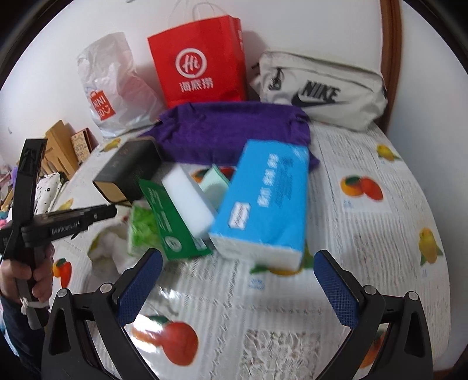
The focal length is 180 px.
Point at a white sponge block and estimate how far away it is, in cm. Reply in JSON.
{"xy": [195, 210], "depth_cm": 18.1}
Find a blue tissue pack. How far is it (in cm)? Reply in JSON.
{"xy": [259, 226], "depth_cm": 15.9}
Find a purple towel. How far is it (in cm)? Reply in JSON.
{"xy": [204, 134], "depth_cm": 37.8}
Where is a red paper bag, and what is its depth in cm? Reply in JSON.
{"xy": [199, 58], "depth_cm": 33.9}
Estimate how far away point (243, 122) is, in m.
0.397
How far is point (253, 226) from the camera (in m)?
0.159
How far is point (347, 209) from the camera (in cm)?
22.3
